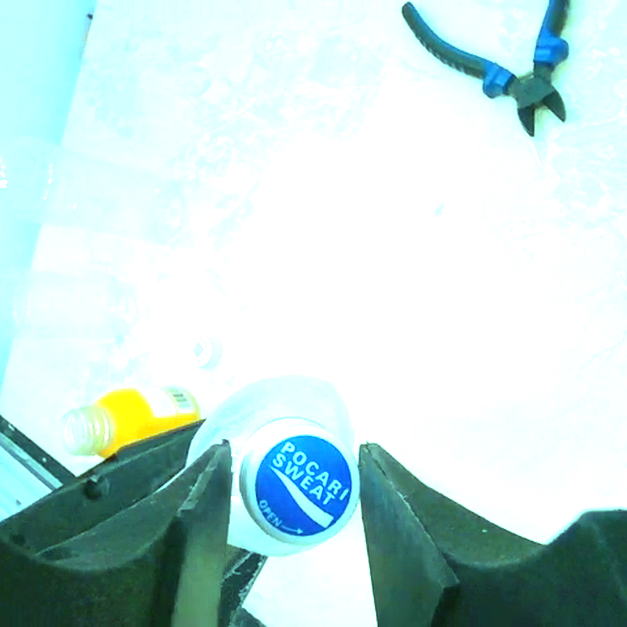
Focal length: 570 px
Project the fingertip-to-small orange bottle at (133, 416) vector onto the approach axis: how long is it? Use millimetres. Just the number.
212
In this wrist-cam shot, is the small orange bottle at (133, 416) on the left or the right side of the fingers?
left
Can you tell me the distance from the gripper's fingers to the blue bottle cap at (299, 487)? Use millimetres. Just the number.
11
